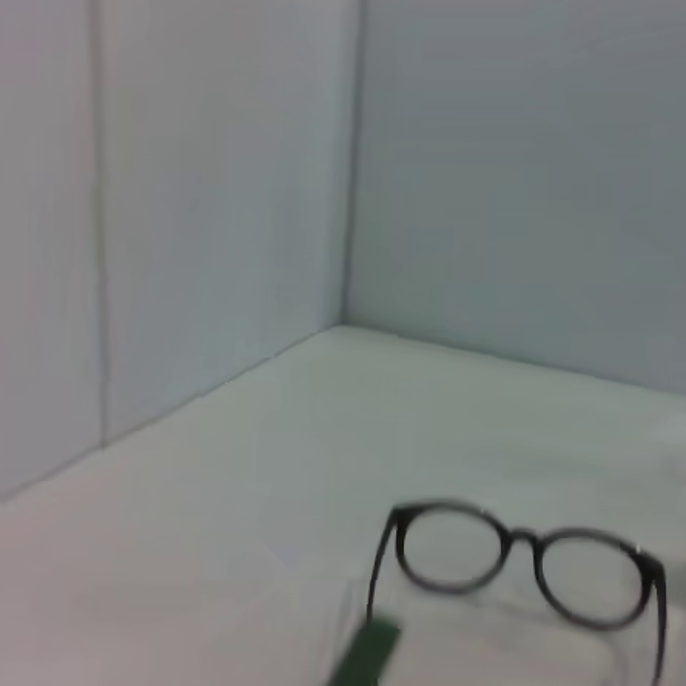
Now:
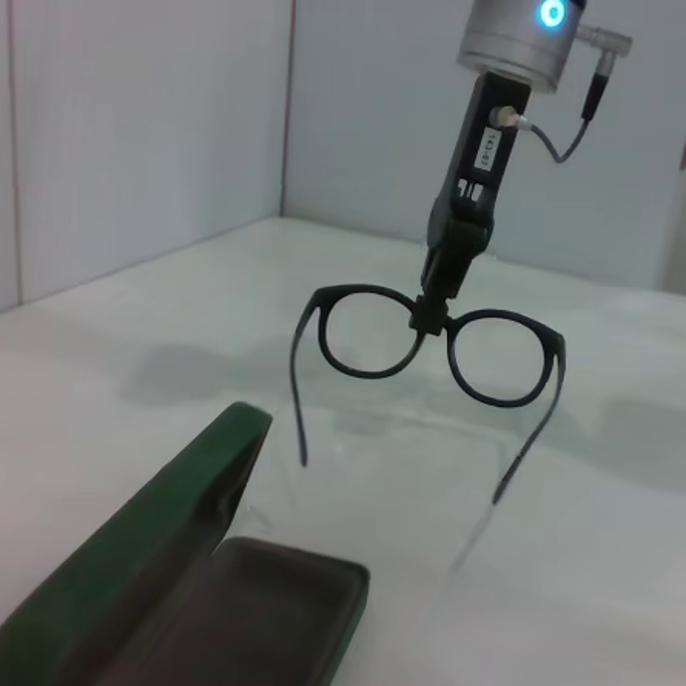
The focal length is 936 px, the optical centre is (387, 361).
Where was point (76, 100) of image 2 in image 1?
[161, 242]
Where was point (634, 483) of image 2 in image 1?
out of view
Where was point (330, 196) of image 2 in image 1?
[393, 304]
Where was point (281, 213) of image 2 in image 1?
[341, 321]
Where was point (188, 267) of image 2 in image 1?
[261, 390]
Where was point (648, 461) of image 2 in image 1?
out of view
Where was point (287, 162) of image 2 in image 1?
[350, 270]
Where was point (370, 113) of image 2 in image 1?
[435, 224]
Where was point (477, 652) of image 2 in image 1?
out of view
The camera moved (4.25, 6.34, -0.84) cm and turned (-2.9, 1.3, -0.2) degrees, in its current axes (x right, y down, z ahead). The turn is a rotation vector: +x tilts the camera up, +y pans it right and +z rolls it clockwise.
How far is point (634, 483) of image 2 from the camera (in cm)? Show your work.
Same point in image 1: out of view, so can't triangulate
Depth ≈ 51.3 cm
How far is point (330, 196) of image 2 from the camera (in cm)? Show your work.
Same point in image 1: (393, 304)
Lens distortion: small
Without the rotation = (393, 304) rotated by (2.9, -1.3, 0.2) degrees = (372, 256)
Disparity in y = 256 − 196 = 60 px
Pixels from centre = 256 − 361 = -105 px
Depth = (focal length × move down − pixels from centre × move ahead) / disparity = (936 × 6.34 − (-105) × (-0.84)) / 60 = (5934.24 − 88.2) / 60 = 5846.04 / 60 = 97.4 cm
